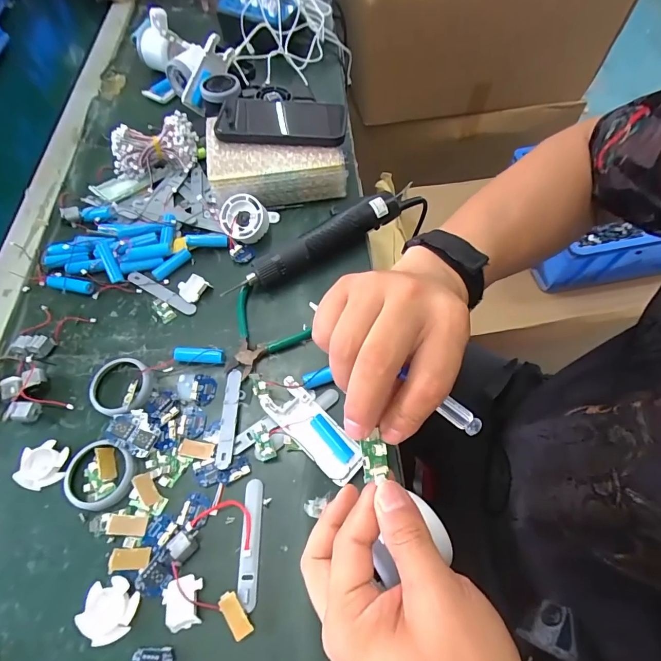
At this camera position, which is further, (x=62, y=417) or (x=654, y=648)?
(x=62, y=417)

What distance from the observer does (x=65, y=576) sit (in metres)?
0.309

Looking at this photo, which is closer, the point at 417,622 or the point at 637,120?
the point at 417,622

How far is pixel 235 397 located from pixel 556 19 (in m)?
1.261

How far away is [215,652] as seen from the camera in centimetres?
28.4

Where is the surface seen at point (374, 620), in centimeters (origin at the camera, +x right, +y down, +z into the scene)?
(2.1, 13.7, 18.2)

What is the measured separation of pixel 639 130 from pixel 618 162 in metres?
0.024

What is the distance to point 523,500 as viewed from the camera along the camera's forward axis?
13.55 inches

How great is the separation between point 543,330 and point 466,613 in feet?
2.406

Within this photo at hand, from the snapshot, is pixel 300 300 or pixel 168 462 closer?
pixel 168 462

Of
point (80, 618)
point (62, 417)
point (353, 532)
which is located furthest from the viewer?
point (62, 417)

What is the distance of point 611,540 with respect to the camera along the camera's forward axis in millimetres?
266

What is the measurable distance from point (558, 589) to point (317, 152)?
51.0 cm

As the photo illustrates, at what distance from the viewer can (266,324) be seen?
16.85 inches

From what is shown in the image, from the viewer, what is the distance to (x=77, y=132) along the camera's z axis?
55.4 cm

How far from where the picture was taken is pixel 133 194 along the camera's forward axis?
514mm

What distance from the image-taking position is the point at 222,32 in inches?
27.45

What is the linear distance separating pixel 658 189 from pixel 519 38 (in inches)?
41.76

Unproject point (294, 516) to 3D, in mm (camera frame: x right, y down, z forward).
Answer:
(-31, 159, 329)

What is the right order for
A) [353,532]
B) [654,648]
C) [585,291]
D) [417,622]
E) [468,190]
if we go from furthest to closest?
[468,190] > [585,291] > [654,648] > [353,532] > [417,622]

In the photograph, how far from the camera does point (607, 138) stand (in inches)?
12.33

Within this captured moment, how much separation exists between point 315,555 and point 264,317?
0.258m

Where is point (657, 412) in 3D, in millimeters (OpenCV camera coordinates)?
(194, 49, 229)
